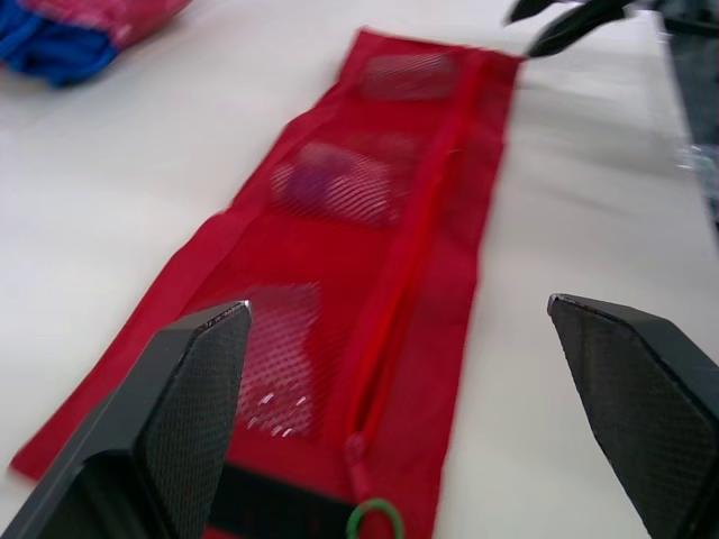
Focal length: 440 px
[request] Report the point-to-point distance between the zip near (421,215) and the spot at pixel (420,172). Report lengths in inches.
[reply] Looks like 1.7in.
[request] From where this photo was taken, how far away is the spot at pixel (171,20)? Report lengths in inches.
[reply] It's 20.4in away.
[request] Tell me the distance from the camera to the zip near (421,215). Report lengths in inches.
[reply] It's about 10.8in away.
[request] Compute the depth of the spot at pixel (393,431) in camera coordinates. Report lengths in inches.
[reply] It's 7.4in away.
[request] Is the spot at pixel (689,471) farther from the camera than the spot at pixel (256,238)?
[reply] No.
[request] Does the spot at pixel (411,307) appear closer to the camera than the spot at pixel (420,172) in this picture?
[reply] Yes.
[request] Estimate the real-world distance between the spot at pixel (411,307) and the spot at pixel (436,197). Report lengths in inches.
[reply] The distance is about 3.6in.
